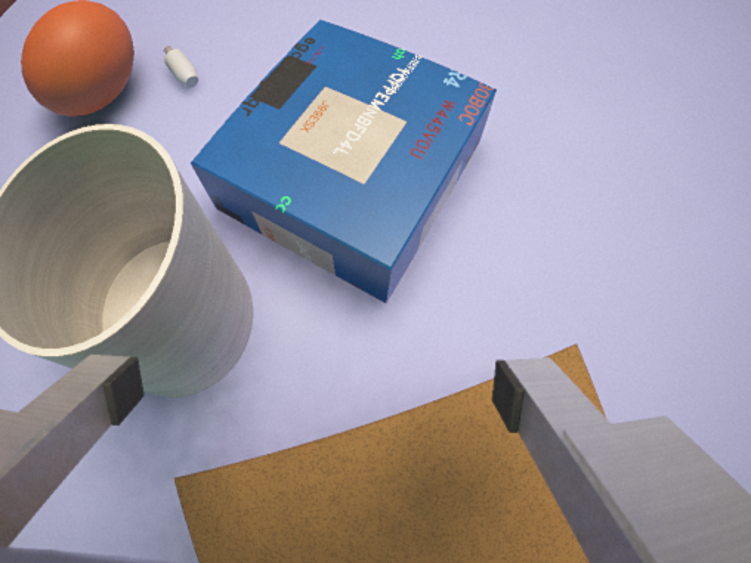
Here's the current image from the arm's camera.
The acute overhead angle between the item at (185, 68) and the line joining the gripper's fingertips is 54°.
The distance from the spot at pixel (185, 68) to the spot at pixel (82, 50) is 6.1 cm.
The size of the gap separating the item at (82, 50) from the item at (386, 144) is 8.6 cm.
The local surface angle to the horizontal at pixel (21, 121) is 0°.
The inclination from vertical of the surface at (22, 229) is 0°.
